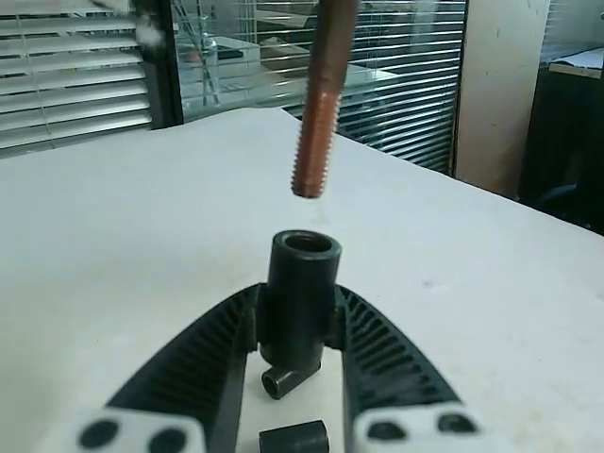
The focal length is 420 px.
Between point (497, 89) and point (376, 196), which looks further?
point (497, 89)

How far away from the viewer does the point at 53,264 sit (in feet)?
1.262

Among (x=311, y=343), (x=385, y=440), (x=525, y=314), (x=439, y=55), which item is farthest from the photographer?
(x=439, y=55)

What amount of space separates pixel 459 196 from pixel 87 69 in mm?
652

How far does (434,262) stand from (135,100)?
66.5cm

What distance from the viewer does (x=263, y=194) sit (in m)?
0.514

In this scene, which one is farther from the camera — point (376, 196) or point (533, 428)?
point (376, 196)

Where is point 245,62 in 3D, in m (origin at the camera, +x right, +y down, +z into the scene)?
(-0.153, -0.385, 1.001)

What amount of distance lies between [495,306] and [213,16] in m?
0.844

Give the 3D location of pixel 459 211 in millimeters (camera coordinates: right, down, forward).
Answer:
(166, -17, 476)

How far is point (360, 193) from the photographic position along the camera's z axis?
0.515 m

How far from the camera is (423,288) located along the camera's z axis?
0.354 metres

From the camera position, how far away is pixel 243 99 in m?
1.031

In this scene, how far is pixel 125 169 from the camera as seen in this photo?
57.5 cm

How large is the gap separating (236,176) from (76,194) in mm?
189

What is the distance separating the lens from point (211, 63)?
37.07 inches

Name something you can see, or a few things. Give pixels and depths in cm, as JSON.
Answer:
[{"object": "black sleeve", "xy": [302, 283], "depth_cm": 12.0}]

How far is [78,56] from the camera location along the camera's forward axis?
72.3cm
